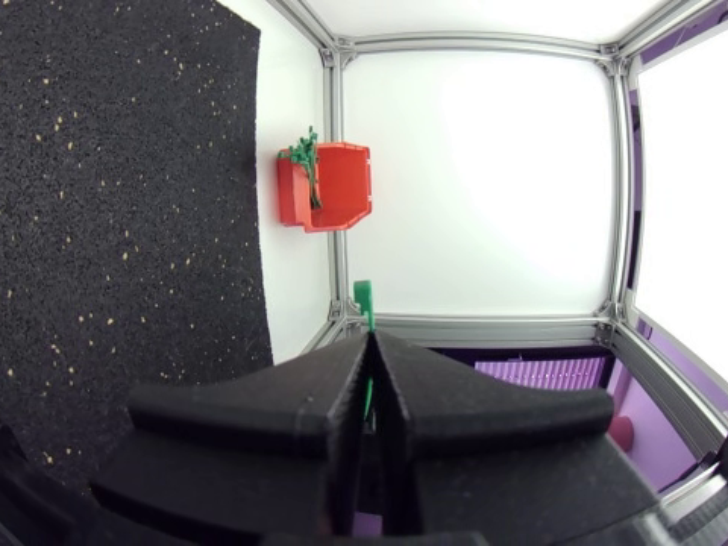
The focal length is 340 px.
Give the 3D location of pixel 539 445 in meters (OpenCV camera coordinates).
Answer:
(0.023, 0.024, 0.038)

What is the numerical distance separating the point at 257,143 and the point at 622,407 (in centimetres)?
303.8

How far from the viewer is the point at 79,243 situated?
0.201m

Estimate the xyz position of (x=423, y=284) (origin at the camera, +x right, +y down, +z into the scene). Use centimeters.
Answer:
(15.3, 3.0, 87.0)

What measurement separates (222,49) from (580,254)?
0.882 m

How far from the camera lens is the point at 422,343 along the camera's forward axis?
2.869ft

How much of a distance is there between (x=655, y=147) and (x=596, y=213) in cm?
24.0

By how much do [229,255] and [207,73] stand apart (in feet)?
0.761

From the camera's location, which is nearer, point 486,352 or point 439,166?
point 439,166

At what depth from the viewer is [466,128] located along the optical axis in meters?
0.745

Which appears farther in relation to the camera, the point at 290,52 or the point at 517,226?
the point at 517,226

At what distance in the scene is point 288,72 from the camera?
56.5 centimetres

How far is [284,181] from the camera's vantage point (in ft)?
1.837

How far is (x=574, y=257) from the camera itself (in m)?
0.766

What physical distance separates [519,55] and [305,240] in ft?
2.261

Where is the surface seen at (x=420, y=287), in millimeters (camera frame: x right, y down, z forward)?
(145, 38, 874)

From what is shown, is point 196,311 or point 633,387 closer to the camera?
point 196,311

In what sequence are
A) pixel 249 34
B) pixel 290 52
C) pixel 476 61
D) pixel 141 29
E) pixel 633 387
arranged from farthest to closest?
1. pixel 633 387
2. pixel 476 61
3. pixel 290 52
4. pixel 249 34
5. pixel 141 29

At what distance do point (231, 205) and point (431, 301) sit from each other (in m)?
0.598

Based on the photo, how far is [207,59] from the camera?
32.0 centimetres

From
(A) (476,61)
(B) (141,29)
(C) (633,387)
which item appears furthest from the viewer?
(C) (633,387)

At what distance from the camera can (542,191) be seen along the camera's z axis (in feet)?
2.442

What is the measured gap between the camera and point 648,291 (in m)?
0.608
